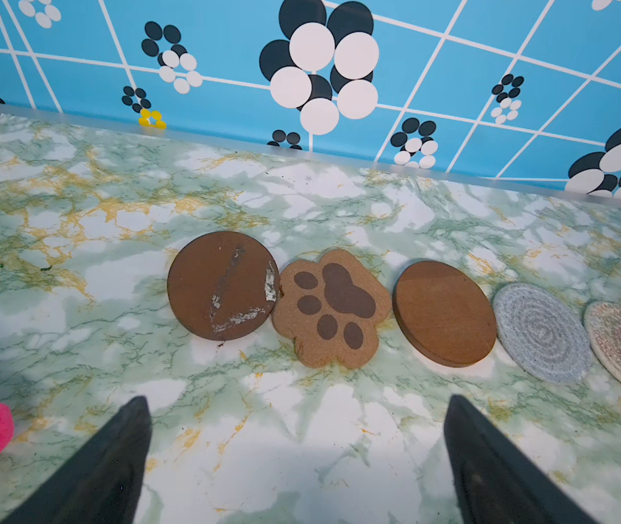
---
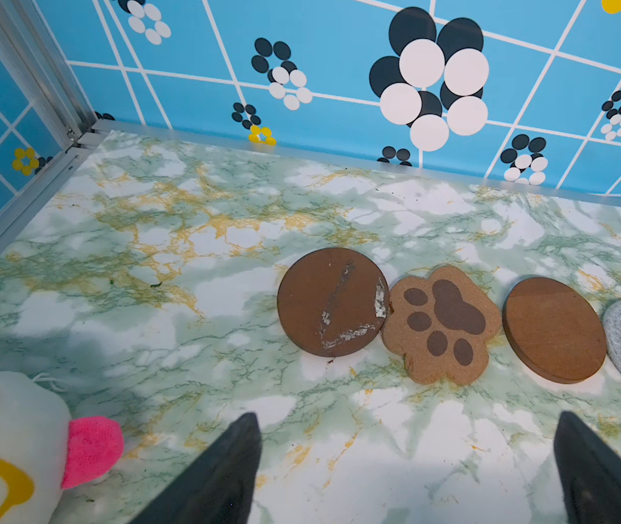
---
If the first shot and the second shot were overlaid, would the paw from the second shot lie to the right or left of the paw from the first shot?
right
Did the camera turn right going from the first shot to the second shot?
no
